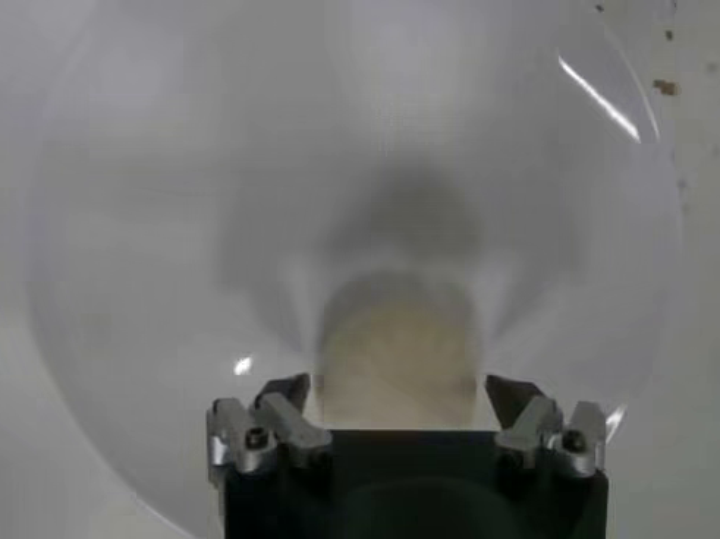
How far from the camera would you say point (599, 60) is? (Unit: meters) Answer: 0.242 m
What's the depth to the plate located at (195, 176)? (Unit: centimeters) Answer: 24.1 cm
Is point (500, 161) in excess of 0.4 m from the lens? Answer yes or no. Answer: no
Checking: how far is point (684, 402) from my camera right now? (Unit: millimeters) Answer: 277 mm
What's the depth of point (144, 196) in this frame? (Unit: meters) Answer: 0.240 m
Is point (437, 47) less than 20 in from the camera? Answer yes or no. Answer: yes
